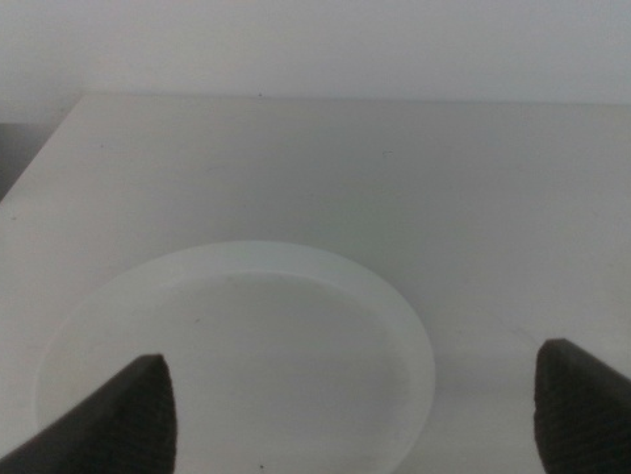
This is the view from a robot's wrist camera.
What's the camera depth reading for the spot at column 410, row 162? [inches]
21 inches
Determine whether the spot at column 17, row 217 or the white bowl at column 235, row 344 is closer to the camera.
The white bowl at column 235, row 344
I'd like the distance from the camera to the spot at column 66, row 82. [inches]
25 inches
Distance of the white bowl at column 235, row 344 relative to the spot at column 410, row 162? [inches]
10 inches
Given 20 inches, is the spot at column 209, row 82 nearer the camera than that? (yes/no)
No
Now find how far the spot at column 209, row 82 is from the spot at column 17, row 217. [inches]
10 inches
